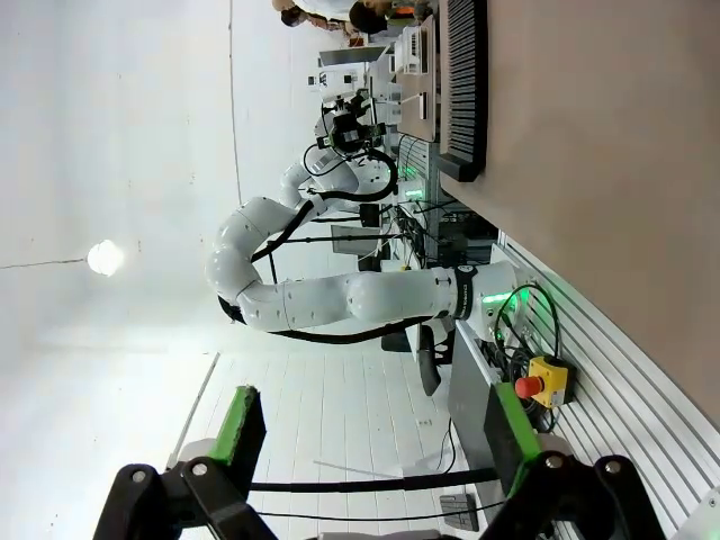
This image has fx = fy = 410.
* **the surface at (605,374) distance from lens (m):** 0.55
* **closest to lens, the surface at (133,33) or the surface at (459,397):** surface at (459,397)
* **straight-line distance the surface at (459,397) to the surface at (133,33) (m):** 5.77
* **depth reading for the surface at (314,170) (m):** 0.98
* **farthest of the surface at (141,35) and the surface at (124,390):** surface at (141,35)
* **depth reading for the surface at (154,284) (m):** 5.41
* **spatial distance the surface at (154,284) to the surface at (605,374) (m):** 5.94
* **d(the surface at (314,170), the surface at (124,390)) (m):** 3.67
